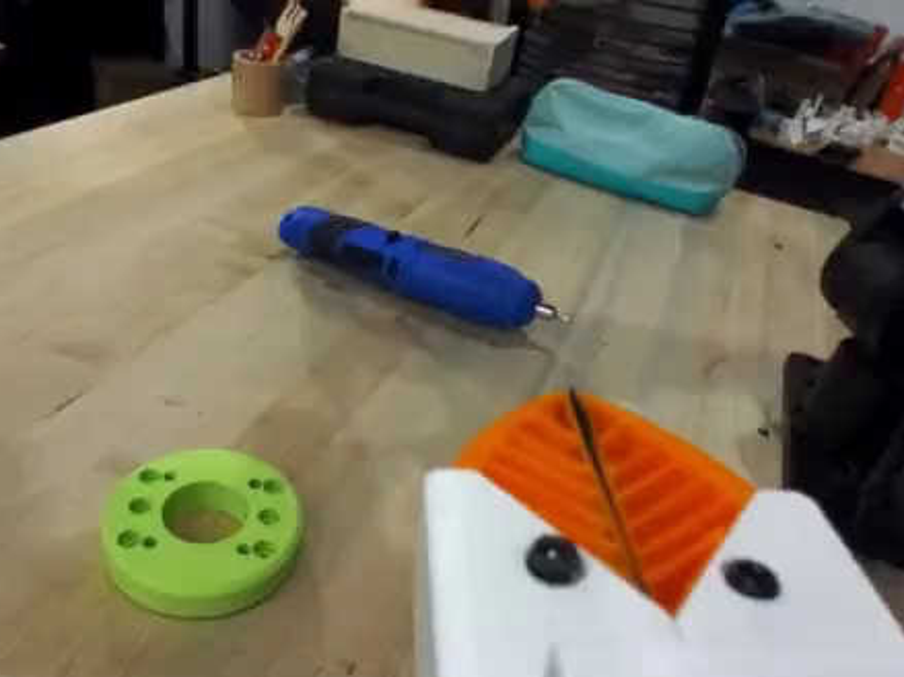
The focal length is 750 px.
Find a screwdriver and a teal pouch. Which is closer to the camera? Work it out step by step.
Screwdriver: pixel (406, 262), depth ~ 54.1 cm
Teal pouch: pixel (631, 143), depth ~ 81.6 cm
Comparison: 54.1 < 81.6
Answer: screwdriver
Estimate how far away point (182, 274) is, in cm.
55.0
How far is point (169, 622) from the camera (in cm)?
31.5
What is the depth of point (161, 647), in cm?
30.6
